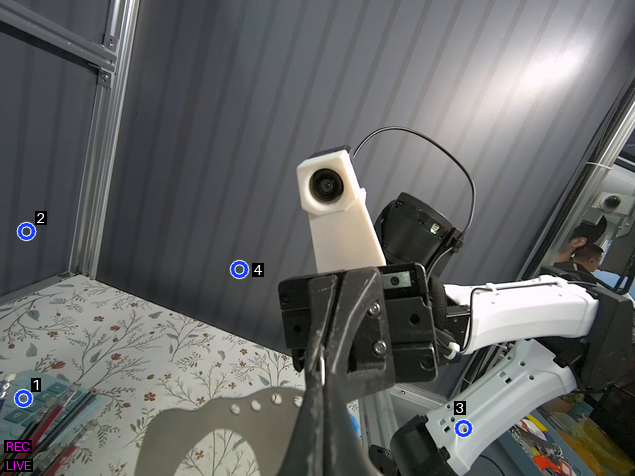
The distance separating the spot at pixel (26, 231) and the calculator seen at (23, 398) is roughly 12.8 inches.
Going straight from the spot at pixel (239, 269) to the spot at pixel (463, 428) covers 20.8 inches.
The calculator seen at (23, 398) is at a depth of 14.2 inches.
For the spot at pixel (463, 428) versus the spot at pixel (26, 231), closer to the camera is the spot at pixel (463, 428).
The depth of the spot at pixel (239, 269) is 26.4 inches.
